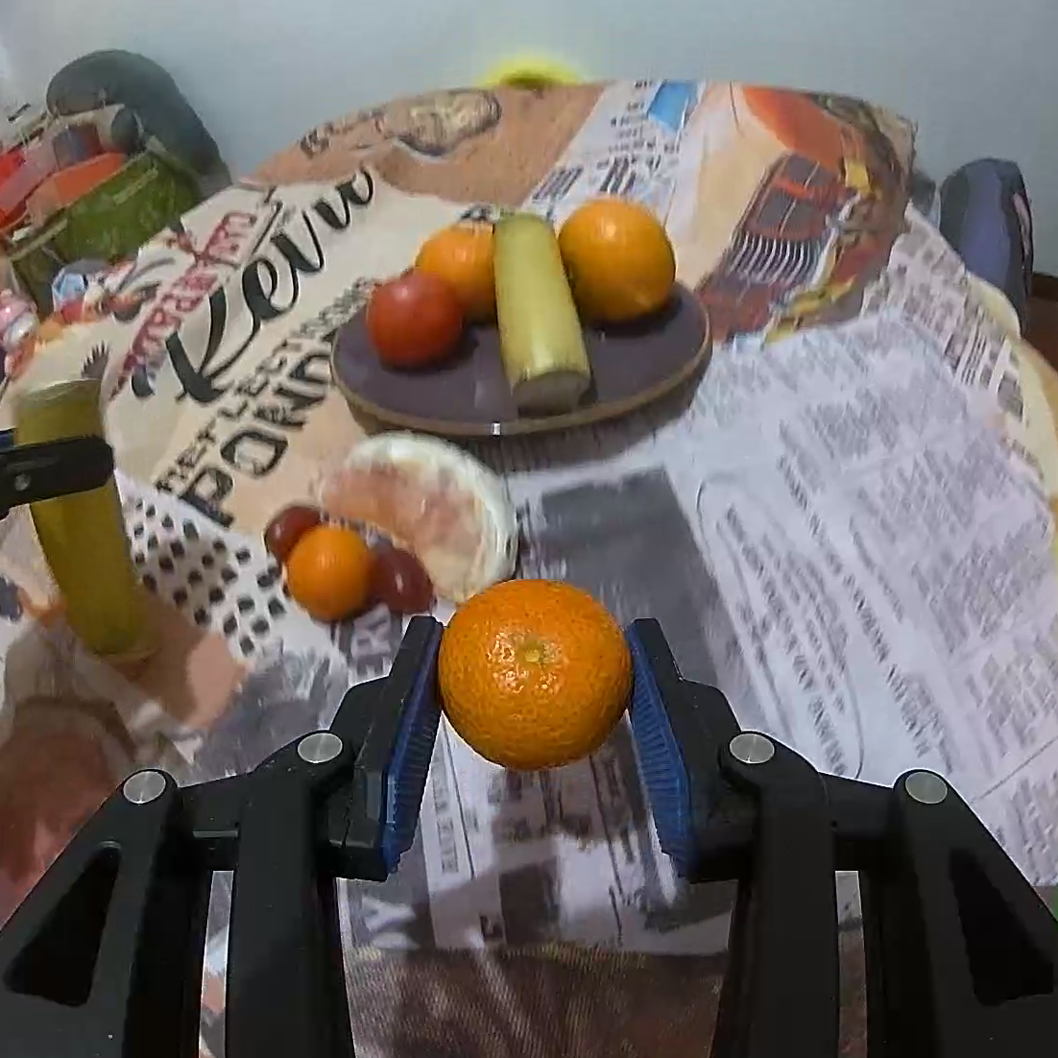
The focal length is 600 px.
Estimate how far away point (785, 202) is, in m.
0.363
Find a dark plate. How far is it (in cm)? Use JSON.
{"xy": [639, 361], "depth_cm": 28.1}
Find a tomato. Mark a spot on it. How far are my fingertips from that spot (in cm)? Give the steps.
Where the fingertips would meet: at (534, 656), depth ≈ 12.9 cm
Tomato: at (415, 314), depth ≈ 27.4 cm
Forward = object depth − fingertip depth = 27.4 − 12.9 = 14.5 cm
Right of the fingertips ≈ -5.6 cm
Down from the fingertips ≈ -12.3 cm
Total distance = √(forward² + right² + down²) = √(14.5² + (-5.6)² + (-12.3)²) = 19.8 cm
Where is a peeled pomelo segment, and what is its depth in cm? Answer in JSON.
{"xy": [410, 487], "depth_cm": 23.4}
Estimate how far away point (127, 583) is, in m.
0.191
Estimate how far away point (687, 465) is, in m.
0.244
